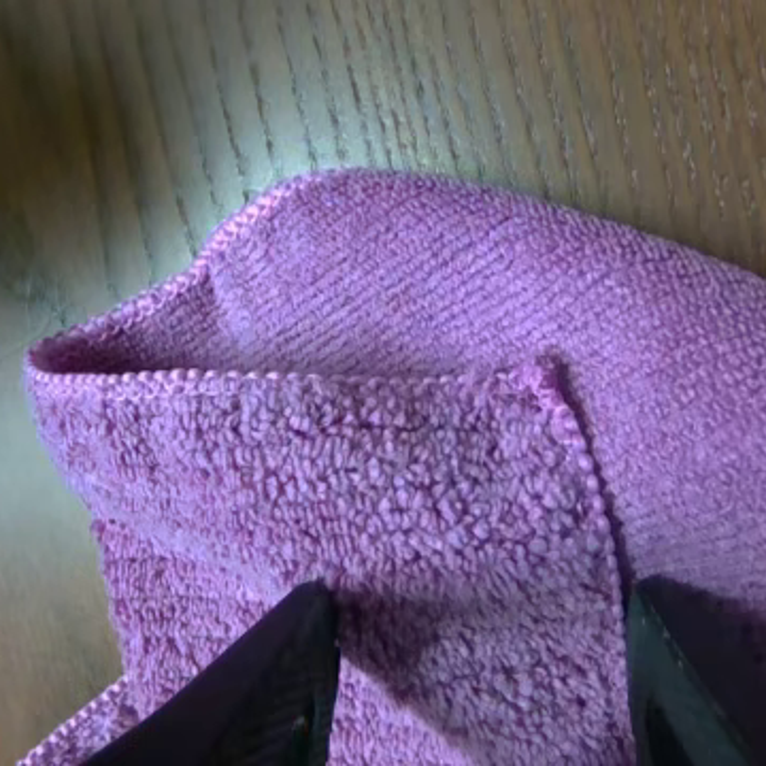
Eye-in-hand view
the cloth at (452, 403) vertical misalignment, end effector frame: 2.8 cm up.
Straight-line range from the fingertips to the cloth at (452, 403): 3.2 cm.
